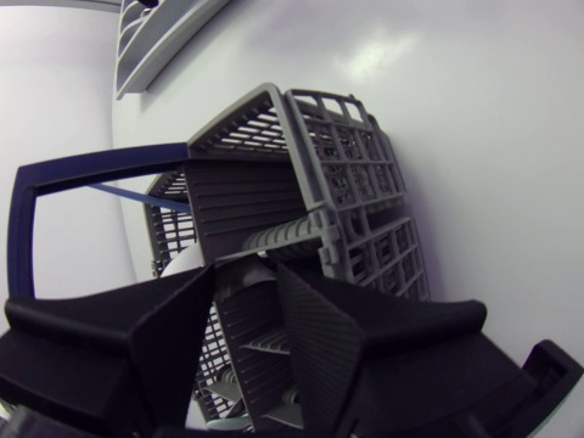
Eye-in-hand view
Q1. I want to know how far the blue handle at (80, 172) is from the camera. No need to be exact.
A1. 9cm

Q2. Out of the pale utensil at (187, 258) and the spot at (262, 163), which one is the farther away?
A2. the spot at (262, 163)

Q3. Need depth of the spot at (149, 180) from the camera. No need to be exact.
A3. 46cm

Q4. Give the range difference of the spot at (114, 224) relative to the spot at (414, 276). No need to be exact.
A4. 45cm

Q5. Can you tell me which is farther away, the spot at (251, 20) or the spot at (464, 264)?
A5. the spot at (251, 20)

